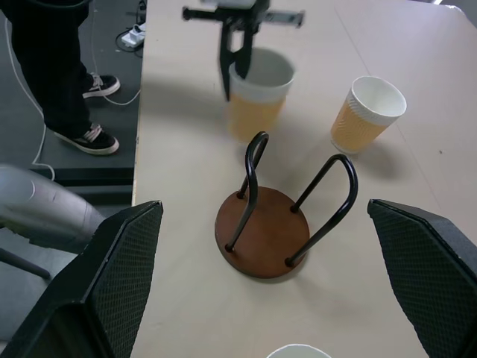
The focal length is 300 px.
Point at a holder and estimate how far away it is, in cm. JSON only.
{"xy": [272, 230], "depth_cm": 32.6}
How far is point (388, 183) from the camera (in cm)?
40.6
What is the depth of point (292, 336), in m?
0.280
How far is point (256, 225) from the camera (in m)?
0.326
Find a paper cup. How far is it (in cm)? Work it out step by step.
Pixel: (355, 122)
Opposite edges: (347, 95), (380, 133)
Size in pixels = √((380 − 347)² + (133 − 95)²) = 50 px
True size ≈ 6.4 cm
Depth = focal length × true size / size in pixels = 300 × 6.4 / 50 = 38.4 cm
